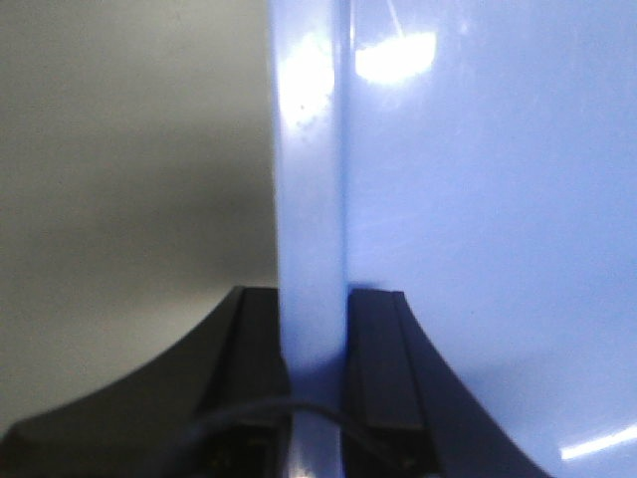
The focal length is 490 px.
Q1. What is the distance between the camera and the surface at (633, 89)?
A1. 130 mm

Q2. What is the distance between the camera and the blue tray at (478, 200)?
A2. 137 mm

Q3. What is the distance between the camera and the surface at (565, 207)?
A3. 139 mm

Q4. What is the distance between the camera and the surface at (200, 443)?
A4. 64 mm

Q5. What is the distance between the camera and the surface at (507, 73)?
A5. 127 mm

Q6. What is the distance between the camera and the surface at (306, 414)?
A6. 96 mm

